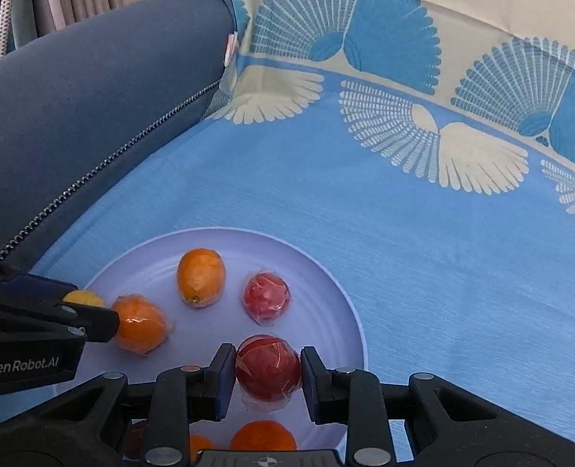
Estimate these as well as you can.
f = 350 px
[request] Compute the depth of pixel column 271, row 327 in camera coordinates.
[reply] Pixel column 271, row 327 sits about 23.3 cm away.
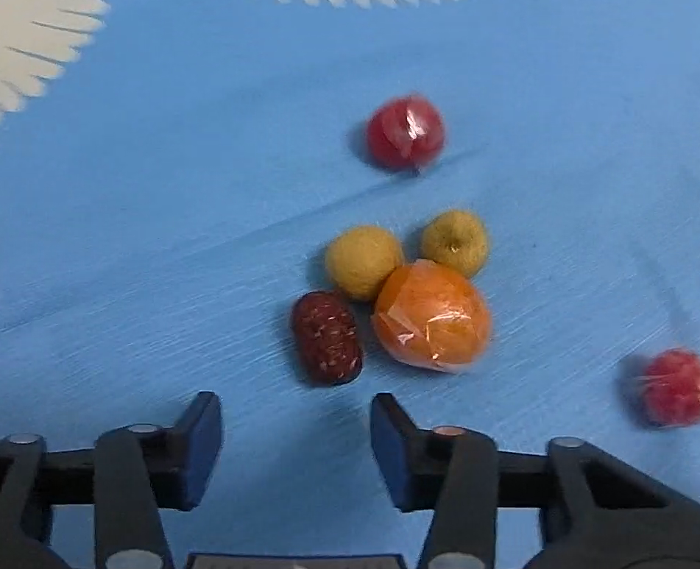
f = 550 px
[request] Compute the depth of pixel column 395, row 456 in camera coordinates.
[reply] Pixel column 395, row 456 sits about 10.9 cm away.
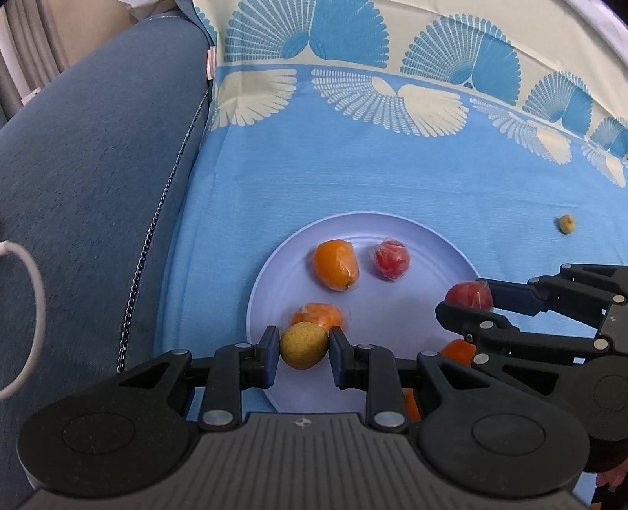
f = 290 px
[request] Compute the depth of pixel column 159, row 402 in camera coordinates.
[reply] Pixel column 159, row 402 sits about 6.1 cm away.
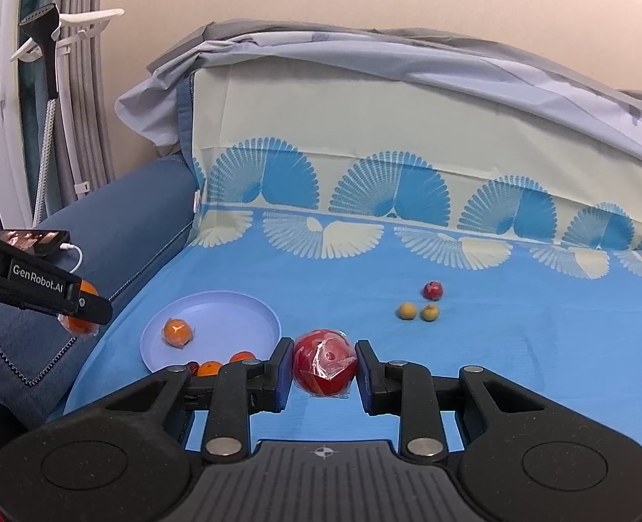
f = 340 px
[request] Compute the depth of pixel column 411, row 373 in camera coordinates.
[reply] Pixel column 411, row 373 sits about 9.2 cm away.
